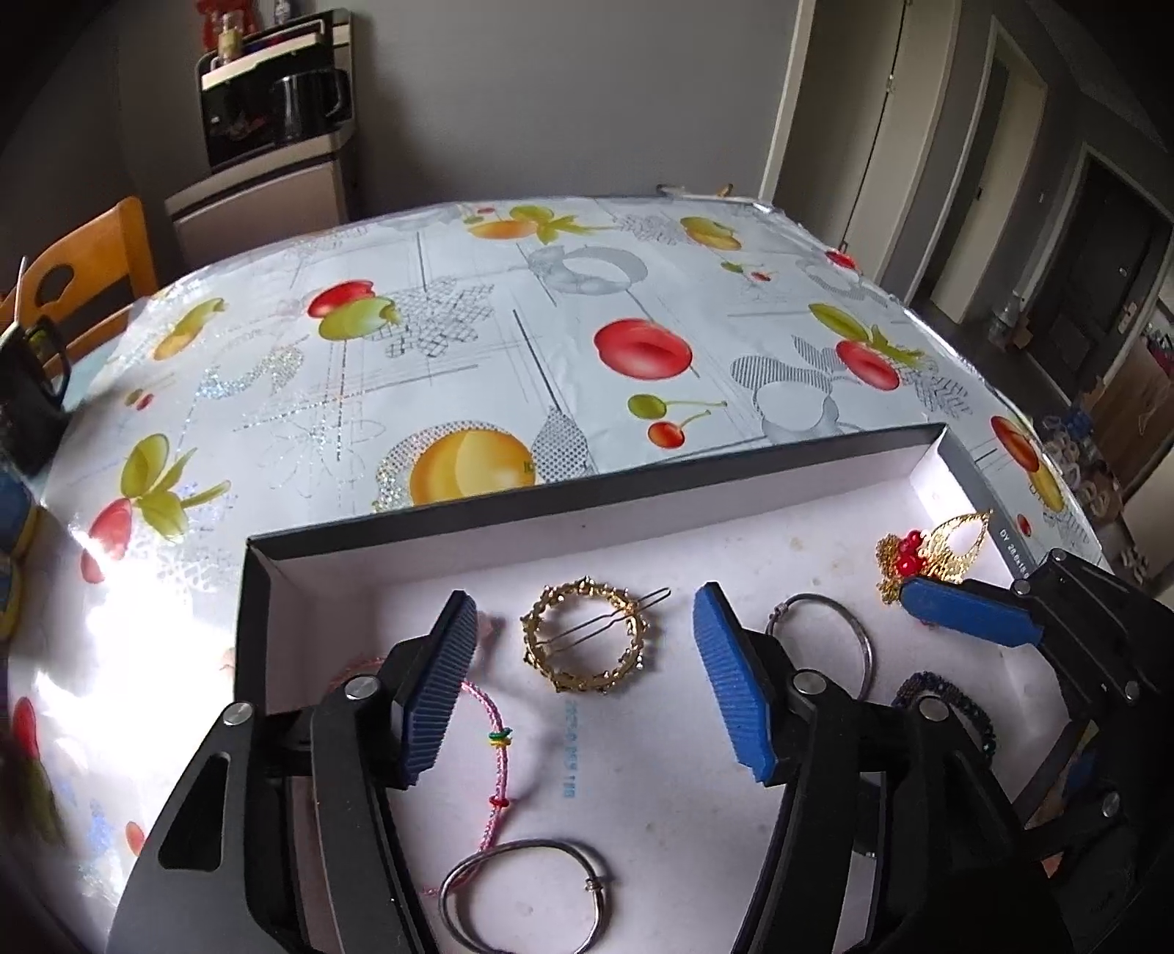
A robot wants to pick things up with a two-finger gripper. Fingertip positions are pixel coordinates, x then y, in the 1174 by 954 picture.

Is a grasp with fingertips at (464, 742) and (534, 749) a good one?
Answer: Yes

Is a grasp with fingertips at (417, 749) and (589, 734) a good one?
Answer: Yes

